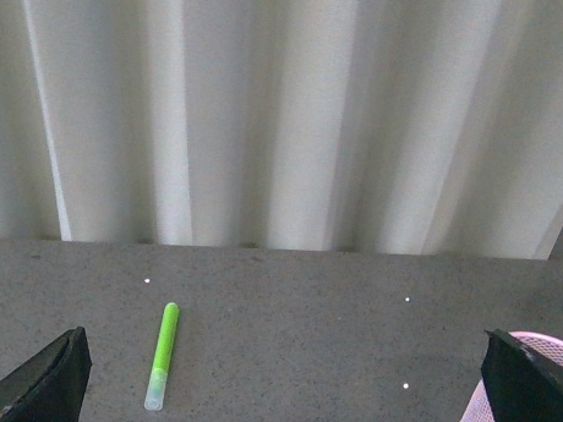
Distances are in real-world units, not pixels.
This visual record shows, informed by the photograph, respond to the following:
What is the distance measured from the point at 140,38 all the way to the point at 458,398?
49.6 cm

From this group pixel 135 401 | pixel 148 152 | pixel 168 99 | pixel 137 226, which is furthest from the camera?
pixel 137 226

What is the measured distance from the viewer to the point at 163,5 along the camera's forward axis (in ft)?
1.670

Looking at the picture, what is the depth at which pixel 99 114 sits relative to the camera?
1.864 feet

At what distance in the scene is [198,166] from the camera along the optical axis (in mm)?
591

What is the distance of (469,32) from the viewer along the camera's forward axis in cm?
54.5

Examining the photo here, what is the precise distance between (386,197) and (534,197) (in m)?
0.189

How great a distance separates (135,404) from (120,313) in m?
0.129

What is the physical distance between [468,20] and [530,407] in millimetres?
532

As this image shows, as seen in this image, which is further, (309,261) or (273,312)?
(309,261)

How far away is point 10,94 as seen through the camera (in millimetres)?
561

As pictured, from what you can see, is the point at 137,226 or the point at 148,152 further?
the point at 137,226

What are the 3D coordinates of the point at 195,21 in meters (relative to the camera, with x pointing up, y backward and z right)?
(0.195, -0.510, -0.089)

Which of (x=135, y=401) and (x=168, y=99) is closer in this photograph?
(x=135, y=401)

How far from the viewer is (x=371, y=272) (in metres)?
0.635

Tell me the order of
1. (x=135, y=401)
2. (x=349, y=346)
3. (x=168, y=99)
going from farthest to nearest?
(x=168, y=99) > (x=349, y=346) > (x=135, y=401)

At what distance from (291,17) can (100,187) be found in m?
0.307

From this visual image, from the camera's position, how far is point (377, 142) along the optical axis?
0.643m

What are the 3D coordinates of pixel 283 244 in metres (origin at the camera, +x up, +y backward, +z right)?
(-0.046, -0.670, 0.002)

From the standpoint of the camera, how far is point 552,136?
0.627 m

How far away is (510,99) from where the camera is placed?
2.044ft

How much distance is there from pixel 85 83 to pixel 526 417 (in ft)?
1.823

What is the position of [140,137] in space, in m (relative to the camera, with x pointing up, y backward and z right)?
(0.091, -0.603, -0.176)
